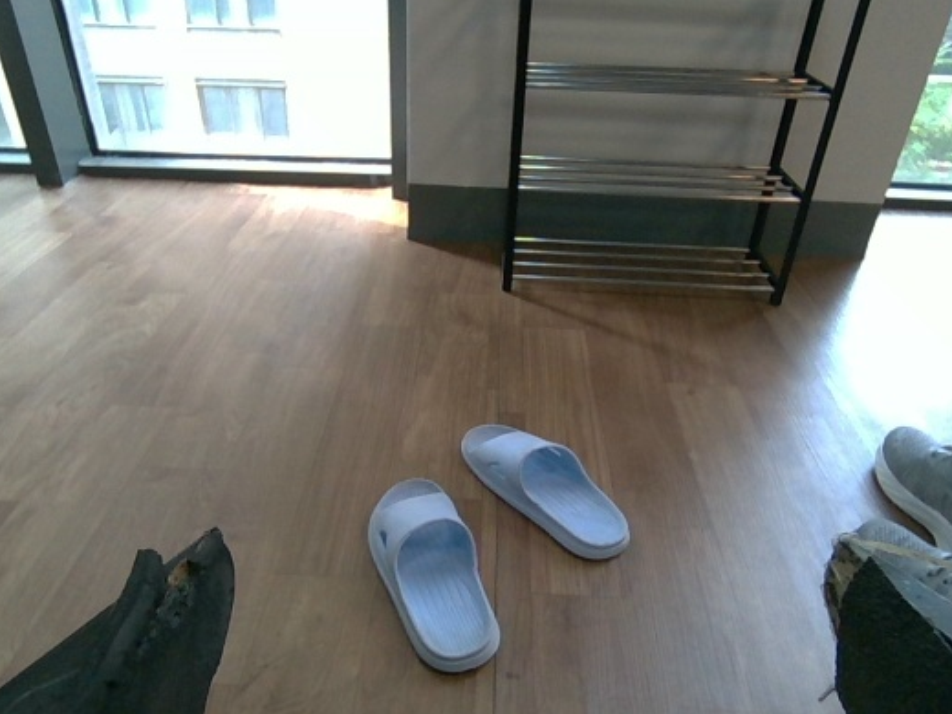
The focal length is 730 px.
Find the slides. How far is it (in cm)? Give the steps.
Position in the image: (434, 570)
Opposite edges: (391, 597), (476, 557)
Size in the image = √((476 - 391)² + (597 - 557)²) = 94 px
Actual size ≈ 9.2 cm
Depth = focal length · actual size / size in the image = 730 · 9.2 / 94 = 71.4 cm
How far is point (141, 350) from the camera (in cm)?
114.4
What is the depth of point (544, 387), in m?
1.06
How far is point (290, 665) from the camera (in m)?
0.67
